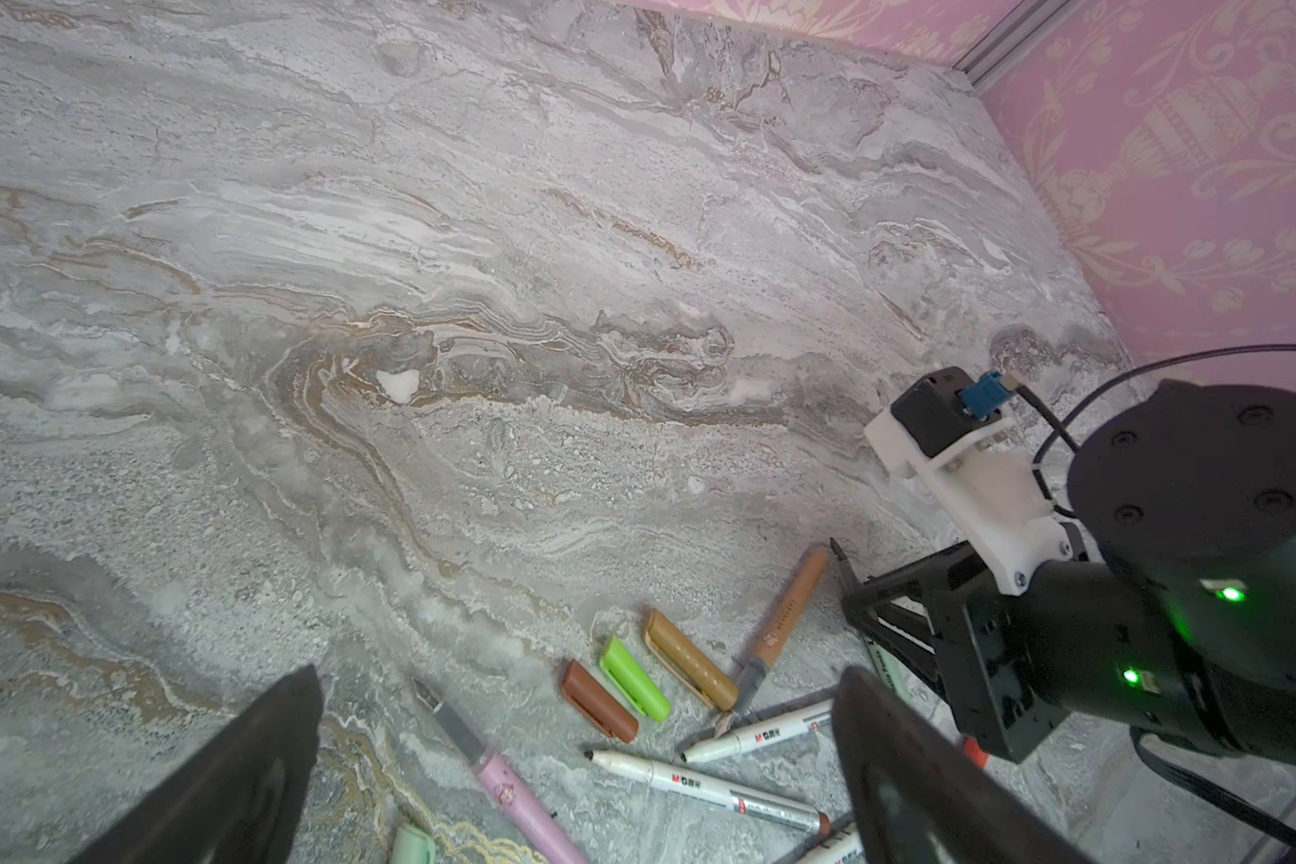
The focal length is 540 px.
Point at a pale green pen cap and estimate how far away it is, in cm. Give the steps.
Position in the image: (617, 663)
Endpoints: (606, 648), (664, 720)
Apparent span = √((664 − 606)² + (720 − 648)²) = 92 px
Real span ≈ 4.2 cm
Depth = focal length × real span / apparent span = 540 × 4.2 / 92 = 24.7 cm
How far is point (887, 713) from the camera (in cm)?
8.0
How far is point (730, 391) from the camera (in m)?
0.36
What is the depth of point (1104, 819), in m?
0.34
